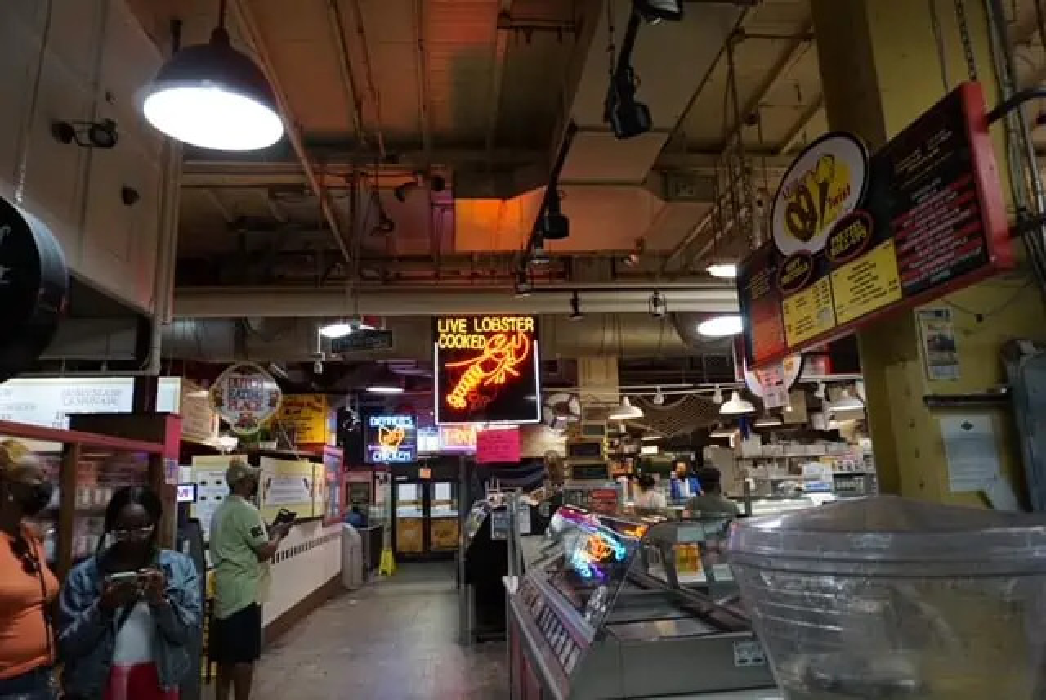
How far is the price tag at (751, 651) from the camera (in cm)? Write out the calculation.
Opposite edges: (733, 653), (764, 653)
Actual span ~ 10.8 cm
Span in pixels = 764 - 733 = 31 px
Focal length ~ 670 px
Distance = focal length * actual span / span in pixels = 670 * 10.8 / 31 = 233.4 cm
